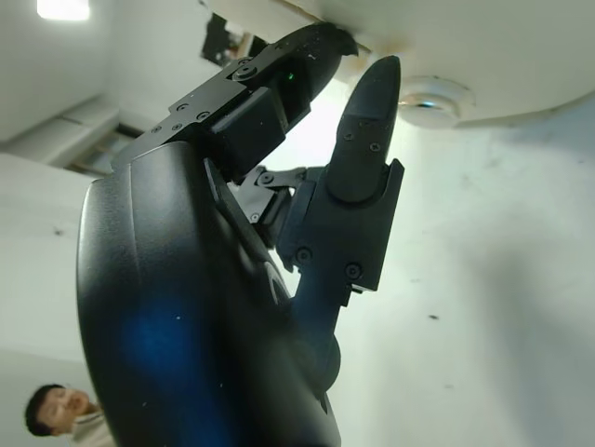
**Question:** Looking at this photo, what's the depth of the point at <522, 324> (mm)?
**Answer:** 118

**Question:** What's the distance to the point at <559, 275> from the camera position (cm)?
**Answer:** 11.0

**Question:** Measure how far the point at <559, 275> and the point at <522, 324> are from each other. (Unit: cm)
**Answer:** 2.6

